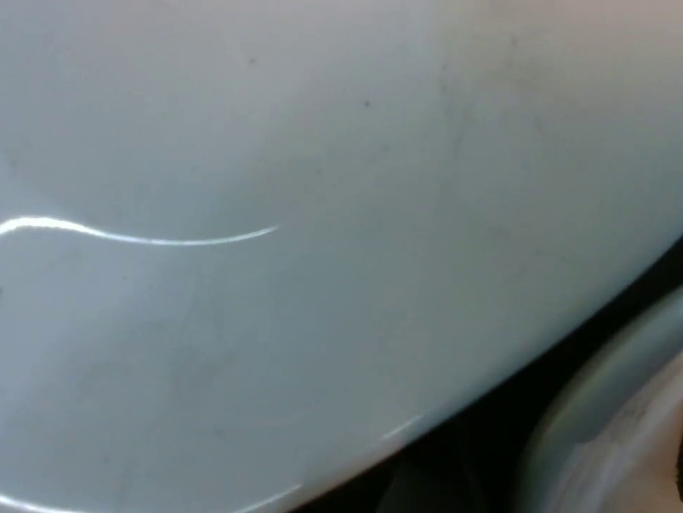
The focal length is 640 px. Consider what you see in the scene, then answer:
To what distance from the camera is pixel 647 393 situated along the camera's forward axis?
0.305 feet

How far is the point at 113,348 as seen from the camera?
98 millimetres

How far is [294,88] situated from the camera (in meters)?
0.091

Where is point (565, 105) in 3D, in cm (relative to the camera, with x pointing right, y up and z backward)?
(3.0, 2.0, -8.6)

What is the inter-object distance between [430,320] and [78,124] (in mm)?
57

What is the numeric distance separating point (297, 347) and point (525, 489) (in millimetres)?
39

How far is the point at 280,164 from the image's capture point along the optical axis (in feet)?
0.308

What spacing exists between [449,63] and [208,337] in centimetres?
5.4

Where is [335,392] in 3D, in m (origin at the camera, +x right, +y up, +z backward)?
(-0.001, -0.020, -0.094)

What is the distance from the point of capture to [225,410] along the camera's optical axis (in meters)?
0.097

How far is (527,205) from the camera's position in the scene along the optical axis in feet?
0.294

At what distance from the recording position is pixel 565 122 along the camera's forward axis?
0.283 feet

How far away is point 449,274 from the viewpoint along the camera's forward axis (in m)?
0.092

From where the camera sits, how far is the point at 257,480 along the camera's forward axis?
9.3 cm

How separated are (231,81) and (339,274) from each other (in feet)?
0.102

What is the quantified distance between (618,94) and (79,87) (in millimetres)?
72

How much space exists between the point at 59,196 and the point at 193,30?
31 millimetres

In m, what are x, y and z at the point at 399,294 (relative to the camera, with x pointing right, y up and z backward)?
(0.008, -0.006, -0.093)
